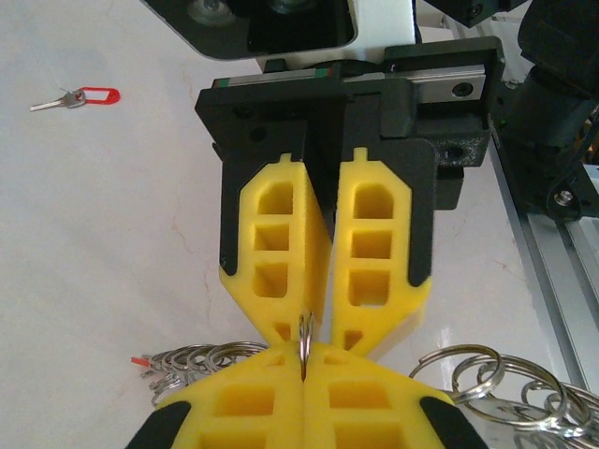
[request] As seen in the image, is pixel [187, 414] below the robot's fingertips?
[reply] yes
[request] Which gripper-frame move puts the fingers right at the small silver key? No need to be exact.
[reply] left by 24 cm, up by 3 cm and forward by 33 cm
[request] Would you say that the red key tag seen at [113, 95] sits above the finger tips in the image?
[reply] yes
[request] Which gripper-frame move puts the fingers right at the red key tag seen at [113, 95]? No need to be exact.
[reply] left by 20 cm, up by 3 cm and forward by 34 cm
